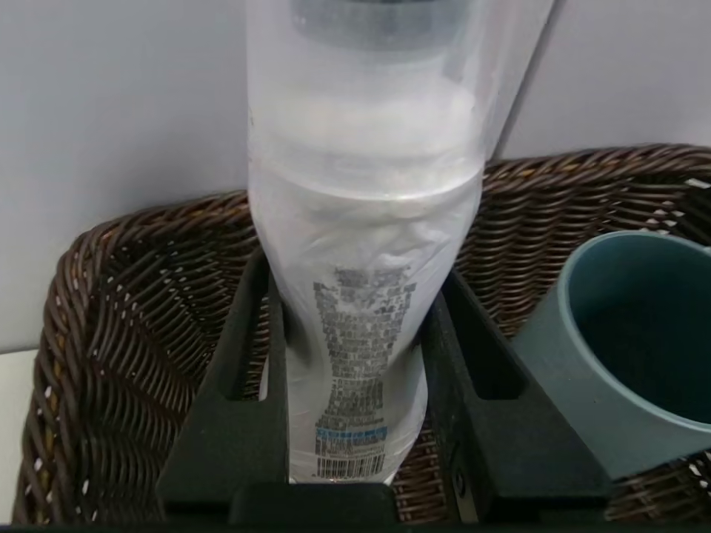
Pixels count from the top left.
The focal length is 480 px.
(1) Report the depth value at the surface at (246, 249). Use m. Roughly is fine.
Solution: 0.21m from the camera.
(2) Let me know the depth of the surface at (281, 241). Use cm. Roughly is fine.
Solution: 11cm or so.
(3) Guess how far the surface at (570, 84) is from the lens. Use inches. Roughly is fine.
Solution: Roughly 8in.
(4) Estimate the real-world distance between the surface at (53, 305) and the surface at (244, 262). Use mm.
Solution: Close to 80mm.
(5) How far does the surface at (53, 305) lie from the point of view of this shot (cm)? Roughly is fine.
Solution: Its depth is about 16cm.
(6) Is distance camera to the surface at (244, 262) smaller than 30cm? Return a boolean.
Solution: True
